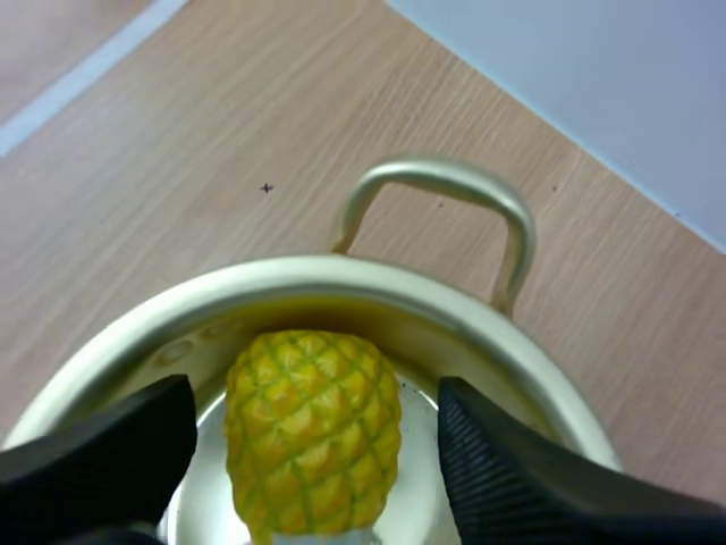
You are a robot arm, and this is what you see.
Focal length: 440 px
### What's the camera's distance to the pineapple at (313, 437)? Roughly is fine.
around 11 cm

### What is the depth value of the pot at (340, 279)? Roughly is fine.
around 12 cm

### In terms of distance to the camera, which is greater: the point at (184, 225) or the point at (111, 329)?
the point at (184, 225)

